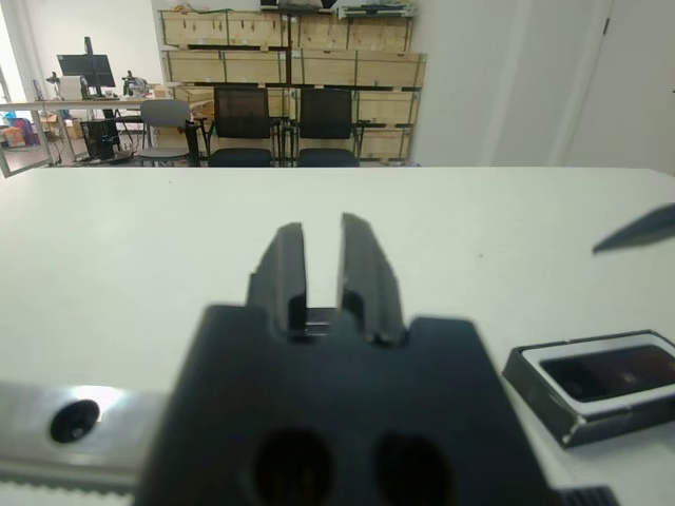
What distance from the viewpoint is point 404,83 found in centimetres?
233.2

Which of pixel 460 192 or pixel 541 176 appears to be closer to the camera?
pixel 460 192

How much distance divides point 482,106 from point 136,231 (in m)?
2.320

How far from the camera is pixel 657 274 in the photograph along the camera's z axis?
11.46 inches

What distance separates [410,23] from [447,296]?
275.7 centimetres

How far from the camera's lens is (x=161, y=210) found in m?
0.423

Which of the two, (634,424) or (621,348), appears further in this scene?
(621,348)

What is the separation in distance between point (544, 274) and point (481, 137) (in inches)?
85.58

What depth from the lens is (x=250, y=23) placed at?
2.315 meters

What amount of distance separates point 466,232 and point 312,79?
2.378 m

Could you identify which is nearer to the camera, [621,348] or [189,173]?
[621,348]

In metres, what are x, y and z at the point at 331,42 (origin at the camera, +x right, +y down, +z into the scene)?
(0.097, -1.616, 2.366)

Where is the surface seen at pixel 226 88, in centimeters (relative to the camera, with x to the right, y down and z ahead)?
(-66.6, -119.9, 223.4)

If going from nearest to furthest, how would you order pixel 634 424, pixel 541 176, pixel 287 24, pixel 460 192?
pixel 634 424, pixel 460 192, pixel 541 176, pixel 287 24

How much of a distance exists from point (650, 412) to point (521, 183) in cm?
50.7

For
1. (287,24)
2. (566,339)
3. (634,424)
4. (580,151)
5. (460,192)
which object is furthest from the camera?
(287,24)

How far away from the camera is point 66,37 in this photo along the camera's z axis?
9.621ft

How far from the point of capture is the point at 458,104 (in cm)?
214.9

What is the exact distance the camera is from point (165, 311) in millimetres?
235

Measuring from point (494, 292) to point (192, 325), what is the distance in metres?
0.242

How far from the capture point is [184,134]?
2.347 metres

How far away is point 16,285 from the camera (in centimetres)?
26.1

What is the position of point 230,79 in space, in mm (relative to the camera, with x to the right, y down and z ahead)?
(-691, -1368, 2426)
